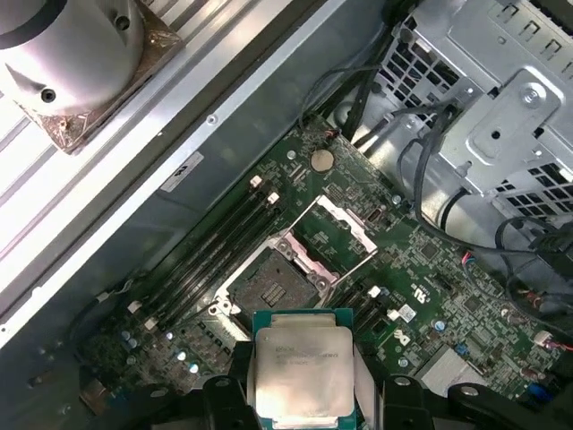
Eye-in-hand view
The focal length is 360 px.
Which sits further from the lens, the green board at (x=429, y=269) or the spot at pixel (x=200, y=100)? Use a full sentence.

Checking the spot at pixel (x=200, y=100) against the green board at (x=429, y=269), the farther from the camera turns out to be the green board at (x=429, y=269).

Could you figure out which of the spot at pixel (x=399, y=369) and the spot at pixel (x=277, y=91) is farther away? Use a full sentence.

Ranking the spot at pixel (x=399, y=369) and the spot at pixel (x=277, y=91) by depth, the farther comes out as the spot at pixel (x=399, y=369).

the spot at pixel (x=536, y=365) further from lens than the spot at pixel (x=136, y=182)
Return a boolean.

True

